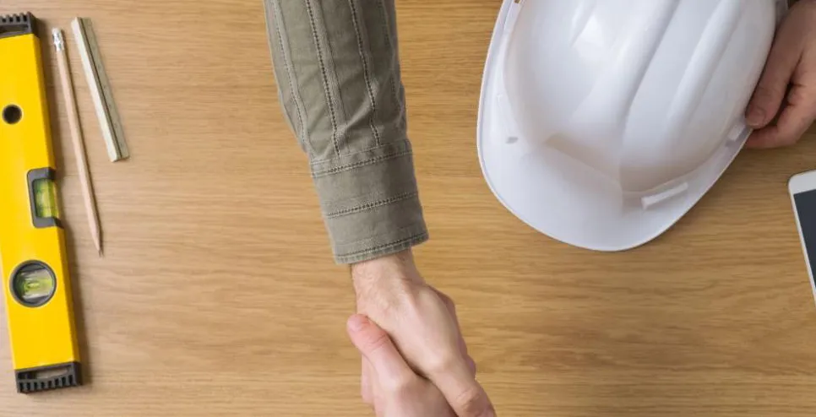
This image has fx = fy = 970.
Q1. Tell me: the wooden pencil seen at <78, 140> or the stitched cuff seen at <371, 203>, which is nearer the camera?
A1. The stitched cuff

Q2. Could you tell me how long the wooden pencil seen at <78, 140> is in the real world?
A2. 19.4cm

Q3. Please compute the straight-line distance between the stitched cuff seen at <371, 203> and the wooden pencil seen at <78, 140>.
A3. 31.4cm

